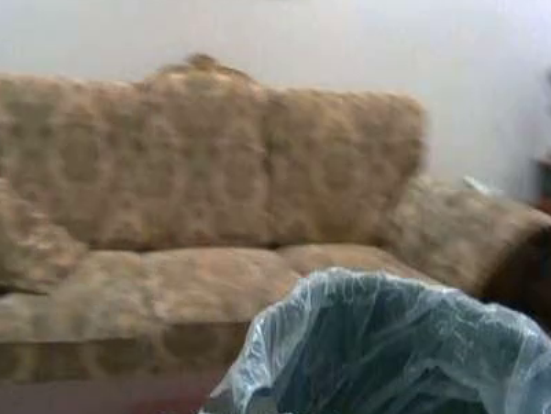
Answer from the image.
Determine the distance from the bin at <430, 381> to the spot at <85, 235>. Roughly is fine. I'd say 1.6 m.
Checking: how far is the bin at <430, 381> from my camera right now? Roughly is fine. Roughly 0.3 m from the viewpoint.
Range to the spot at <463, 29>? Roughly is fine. It's 2.6 m away.
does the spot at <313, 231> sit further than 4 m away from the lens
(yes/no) no
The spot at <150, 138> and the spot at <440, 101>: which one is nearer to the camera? The spot at <150, 138> sits closer.
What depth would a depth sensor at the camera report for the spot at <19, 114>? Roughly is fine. About 1.7 m.
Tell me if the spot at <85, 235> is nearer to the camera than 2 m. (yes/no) yes
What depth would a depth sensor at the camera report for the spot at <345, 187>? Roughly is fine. About 2.1 m from the camera.
